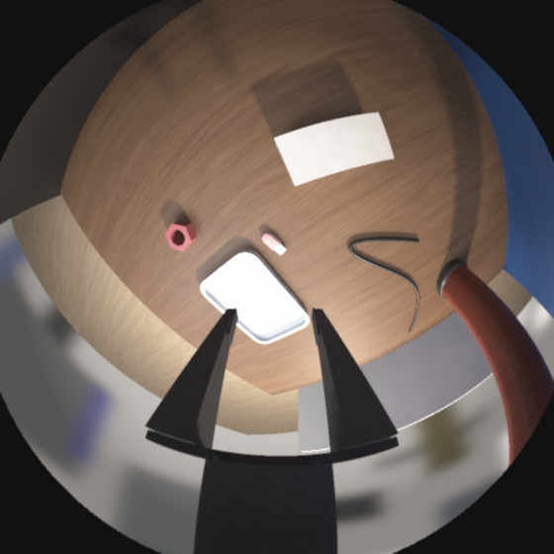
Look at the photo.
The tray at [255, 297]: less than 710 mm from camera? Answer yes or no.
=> yes
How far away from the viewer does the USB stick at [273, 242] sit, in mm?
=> 246 mm
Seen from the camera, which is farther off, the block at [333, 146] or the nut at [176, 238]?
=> the nut
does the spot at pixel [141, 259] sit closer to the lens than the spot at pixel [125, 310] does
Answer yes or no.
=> yes
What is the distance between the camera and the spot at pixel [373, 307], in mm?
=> 310 mm
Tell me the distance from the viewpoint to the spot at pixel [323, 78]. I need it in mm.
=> 131 mm
